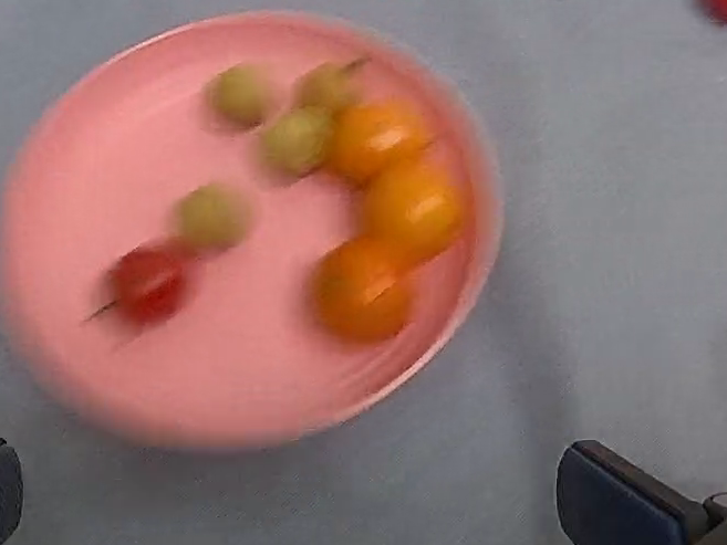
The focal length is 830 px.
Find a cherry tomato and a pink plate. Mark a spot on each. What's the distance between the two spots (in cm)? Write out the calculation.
Cherry tomato: pixel (147, 284), depth ≈ 30.3 cm
Pink plate: pixel (239, 369), depth ≈ 30.5 cm
Difference across the image ≈ 4.7 cm
Depth difference = 30.5 - 30.3 = 0.2 cm
Total distance = √(difference across the image² + depth difference²) = √(4.7² + 0.2²) = 4.7 cm
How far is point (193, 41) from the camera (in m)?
0.366
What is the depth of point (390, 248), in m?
0.298
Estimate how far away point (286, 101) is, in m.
0.359
